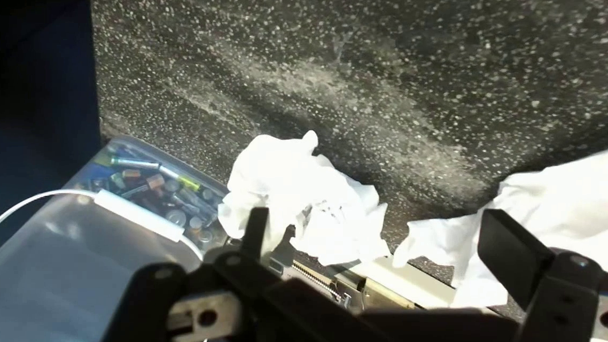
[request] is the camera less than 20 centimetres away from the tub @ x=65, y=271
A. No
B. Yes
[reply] A. No
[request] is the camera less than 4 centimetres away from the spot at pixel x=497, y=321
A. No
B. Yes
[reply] A. No
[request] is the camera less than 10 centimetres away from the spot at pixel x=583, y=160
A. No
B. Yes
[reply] A. No
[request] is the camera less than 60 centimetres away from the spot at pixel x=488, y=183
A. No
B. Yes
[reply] B. Yes
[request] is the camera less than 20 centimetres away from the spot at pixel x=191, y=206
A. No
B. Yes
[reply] A. No
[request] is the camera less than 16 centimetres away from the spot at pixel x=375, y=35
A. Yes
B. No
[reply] B. No
